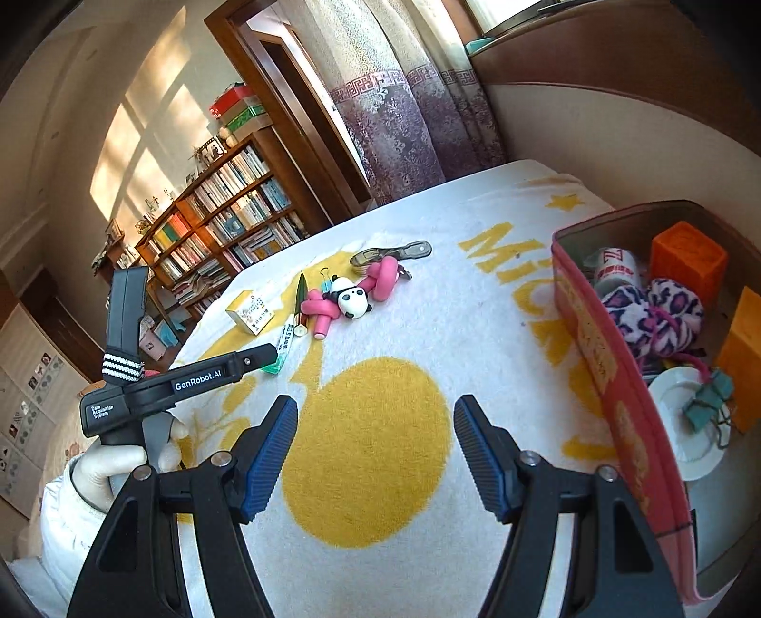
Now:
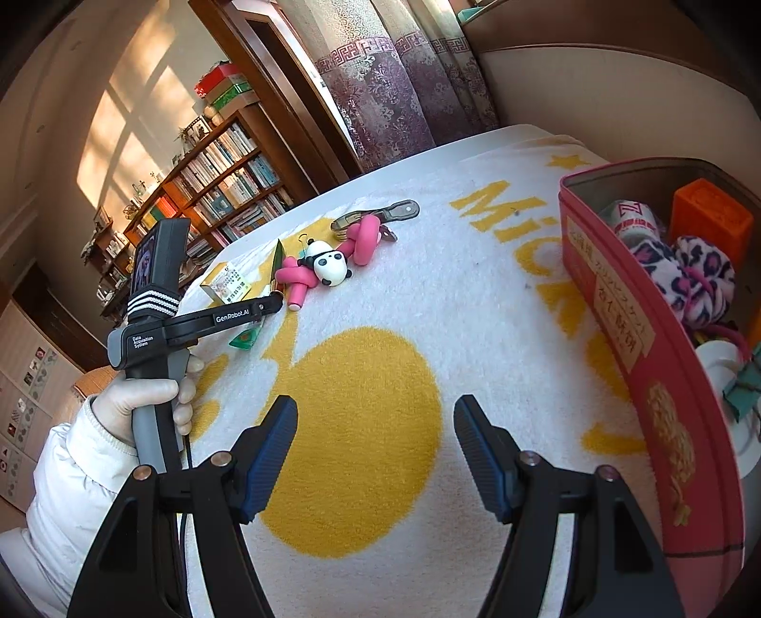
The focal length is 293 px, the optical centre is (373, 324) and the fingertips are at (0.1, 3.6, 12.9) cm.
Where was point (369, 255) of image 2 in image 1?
[388, 293]
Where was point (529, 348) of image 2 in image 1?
[521, 375]
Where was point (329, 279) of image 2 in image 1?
[352, 313]
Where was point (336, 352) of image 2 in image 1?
[360, 377]
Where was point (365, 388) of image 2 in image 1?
[386, 408]
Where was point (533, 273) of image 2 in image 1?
[529, 312]
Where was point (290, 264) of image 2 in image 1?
[314, 297]
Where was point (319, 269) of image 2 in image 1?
[343, 304]
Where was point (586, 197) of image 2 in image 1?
[573, 248]
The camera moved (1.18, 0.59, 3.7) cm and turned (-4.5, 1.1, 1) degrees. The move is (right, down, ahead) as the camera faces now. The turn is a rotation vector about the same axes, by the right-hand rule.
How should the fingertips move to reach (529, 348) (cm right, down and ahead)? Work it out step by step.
In image 1: (521, 375)
Lens distortion: too large to triangulate
Depth by eye ≈ 14.3 cm
Right of the camera ≈ 8.4 cm
Down from the camera ≈ 1.3 cm
Offset = (right, down, depth) - fingertips = (8.4, 1.3, 14.3) - (0.1, 3.6, 12.9) = (8.3, -2.3, 1.4) cm
Would closing now pinch that exact spot? no
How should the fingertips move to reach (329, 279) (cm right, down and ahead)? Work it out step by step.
In image 1: (352, 313)
Lens distortion: small
With the camera's turn undone = (352, 313) rotated by (4.5, -1.1, -1) degrees = (346, 290)
Shift in x = 346 - 329 = 17 px
Pixels from centre = 346 - 373 = -27 px
Depth = (focal length · move right - pixels from centre · move ahead) / shift = (293 · 1.18 - (-27) · 3.7) / 17 = (345.74 - (-99.9)) / 17 = 445.64 / 17 = 26.2 cm
Right of the camera = (x - centre x) · depth / focal length = (329 - 373) · 26.2 / 293 = -3.9 cm
Down from the camera = (y - centre y) · depth / focal length = (279 - 324) · 26.2 / 293 = -4.0 cm
Offset = (right, down, depth) - fingertips = (-3.9, -4.0, 26.2) - (0.1, 3.6, 12.9) = (-4.0, -7.6, 13.3) cm
Would closing now pinch that exact spot? no
